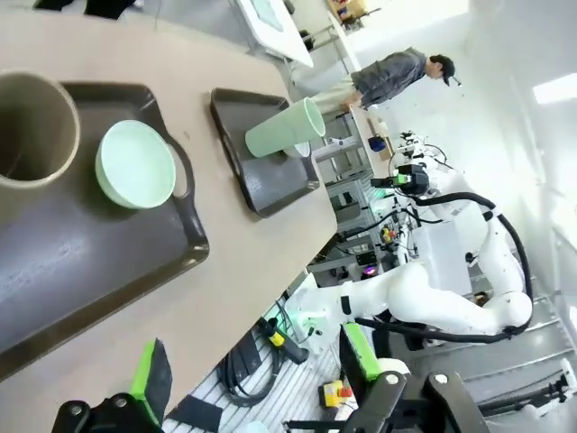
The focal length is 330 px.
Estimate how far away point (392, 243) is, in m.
2.533
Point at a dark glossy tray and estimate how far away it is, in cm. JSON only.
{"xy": [81, 254], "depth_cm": 32.3}
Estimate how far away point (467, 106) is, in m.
4.020
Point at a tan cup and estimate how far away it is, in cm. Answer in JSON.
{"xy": [39, 115], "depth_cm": 19.1}
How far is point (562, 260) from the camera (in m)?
3.185
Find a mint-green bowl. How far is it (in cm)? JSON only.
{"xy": [135, 162], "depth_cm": 40.6}
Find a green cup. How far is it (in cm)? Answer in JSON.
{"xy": [299, 124], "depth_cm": 62.4}
